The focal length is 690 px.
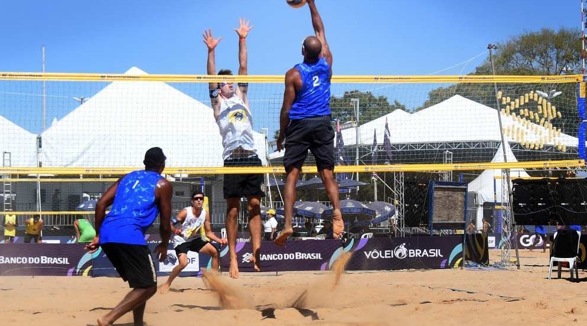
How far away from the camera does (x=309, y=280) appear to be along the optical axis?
11.1 metres

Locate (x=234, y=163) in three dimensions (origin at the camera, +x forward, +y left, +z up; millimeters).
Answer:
(8755, 743, -4)

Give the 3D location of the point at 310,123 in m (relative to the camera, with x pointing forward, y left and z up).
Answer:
(6.21, -0.16, 0.35)

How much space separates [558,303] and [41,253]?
971 cm

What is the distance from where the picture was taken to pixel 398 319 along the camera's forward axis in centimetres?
602

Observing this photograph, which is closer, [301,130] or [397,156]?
[301,130]

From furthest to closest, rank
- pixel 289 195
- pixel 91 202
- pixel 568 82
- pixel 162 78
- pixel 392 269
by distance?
pixel 91 202 > pixel 392 269 > pixel 568 82 > pixel 162 78 > pixel 289 195

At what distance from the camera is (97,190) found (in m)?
16.3

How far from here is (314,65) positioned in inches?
245

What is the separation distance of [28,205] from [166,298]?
30.4 ft

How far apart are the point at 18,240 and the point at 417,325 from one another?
14974 millimetres

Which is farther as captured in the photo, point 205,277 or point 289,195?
point 205,277

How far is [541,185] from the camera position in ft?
44.2

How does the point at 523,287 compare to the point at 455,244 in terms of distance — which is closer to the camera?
the point at 523,287

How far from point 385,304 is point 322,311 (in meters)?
0.73

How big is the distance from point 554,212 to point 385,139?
4827 millimetres

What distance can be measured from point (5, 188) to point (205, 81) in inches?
387

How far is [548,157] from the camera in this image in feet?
34.3

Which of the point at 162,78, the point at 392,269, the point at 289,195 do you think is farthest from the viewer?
the point at 392,269

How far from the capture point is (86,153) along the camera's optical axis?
964 centimetres

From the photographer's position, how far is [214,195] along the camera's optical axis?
17.9 metres

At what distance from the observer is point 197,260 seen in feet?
43.4

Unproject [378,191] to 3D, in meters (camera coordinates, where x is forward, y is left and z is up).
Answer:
(30.84, -3.78, -1.25)
